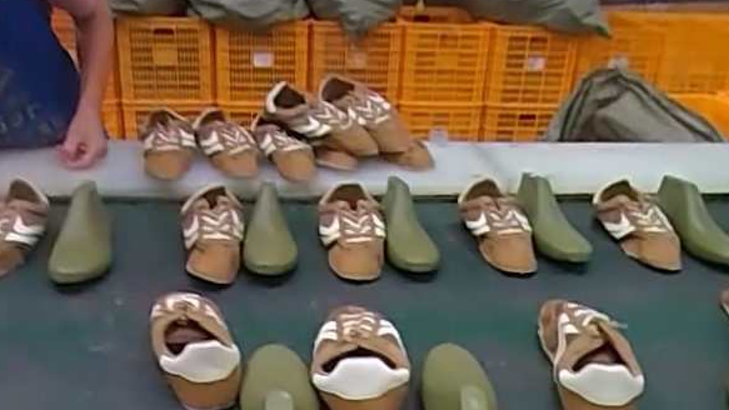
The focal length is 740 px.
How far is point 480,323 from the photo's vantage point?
40.12 inches

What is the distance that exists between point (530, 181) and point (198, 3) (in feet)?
6.066

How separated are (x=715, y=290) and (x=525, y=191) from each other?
1.118 ft

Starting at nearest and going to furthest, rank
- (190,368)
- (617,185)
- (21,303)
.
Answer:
1. (190,368)
2. (21,303)
3. (617,185)

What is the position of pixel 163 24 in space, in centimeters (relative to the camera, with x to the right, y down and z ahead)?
(-75.6, -67.9, 277.4)

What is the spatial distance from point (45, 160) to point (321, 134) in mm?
504

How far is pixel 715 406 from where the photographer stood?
2.831 feet

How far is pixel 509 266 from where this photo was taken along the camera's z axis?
1.189 metres

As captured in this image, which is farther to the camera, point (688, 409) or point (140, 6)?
point (140, 6)

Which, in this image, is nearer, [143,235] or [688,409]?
[688,409]

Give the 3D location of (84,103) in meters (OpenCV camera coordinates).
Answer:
(-0.564, -0.205, 1.478)

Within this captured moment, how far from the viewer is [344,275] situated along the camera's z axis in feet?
3.656

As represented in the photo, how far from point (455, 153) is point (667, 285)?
0.487 meters

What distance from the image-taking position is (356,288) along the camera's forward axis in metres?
1.088

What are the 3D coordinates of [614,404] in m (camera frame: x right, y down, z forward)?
(0.270, 0.216, 0.808)

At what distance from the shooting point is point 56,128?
4.612 ft

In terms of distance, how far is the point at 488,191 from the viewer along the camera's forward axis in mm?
1279

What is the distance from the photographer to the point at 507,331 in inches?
39.16

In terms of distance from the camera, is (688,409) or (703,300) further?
(703,300)

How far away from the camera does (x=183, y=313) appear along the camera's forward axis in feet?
2.845

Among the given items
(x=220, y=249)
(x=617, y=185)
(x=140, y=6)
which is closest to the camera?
(x=220, y=249)

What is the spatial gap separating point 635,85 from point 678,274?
0.949m

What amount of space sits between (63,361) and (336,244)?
44.3 cm
